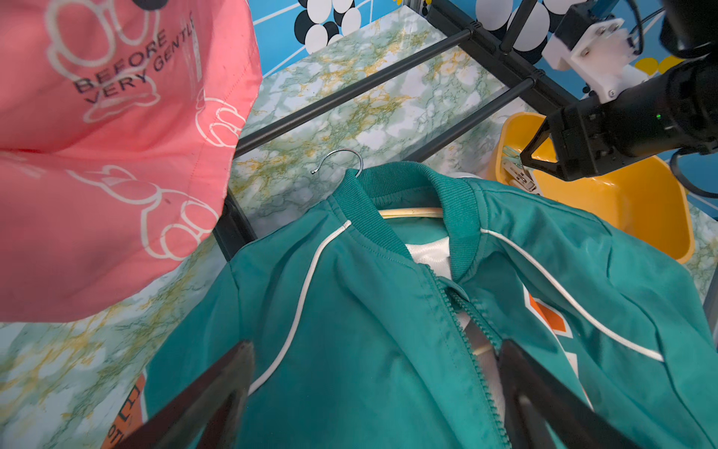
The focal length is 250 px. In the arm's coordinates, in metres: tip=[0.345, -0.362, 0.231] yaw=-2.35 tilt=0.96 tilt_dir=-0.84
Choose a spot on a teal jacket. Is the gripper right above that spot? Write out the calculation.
Teal jacket: pixel (375, 379)
Going straight down, the gripper lands at: (361, 353)
Error right in the picture ≈ 0.008 m
Error up in the picture ≈ -0.013 m
Picture right, in the arm's axes = (cos(yaw), sin(yaw)) = (cos(-2.35), sin(-2.35)) = (-0.703, -0.711)
Picture up, in the arm's axes = (-sin(yaw), cos(yaw)) = (0.711, -0.703)
Move = error right × picture right + error up × picture up = 0.008 × (-0.703, -0.711) + (-0.013) × (0.711, -0.703) = (-0.015, 0.003) m
New position = tip + move = (0.345, -0.362) + (-0.015, 0.003) = (0.330, -0.359) m
Length of the move = √((-0.015)² + 0.003²) = 0.015 m
Lined up (within 0.02 m)? 0.015 < 0.02, so yes
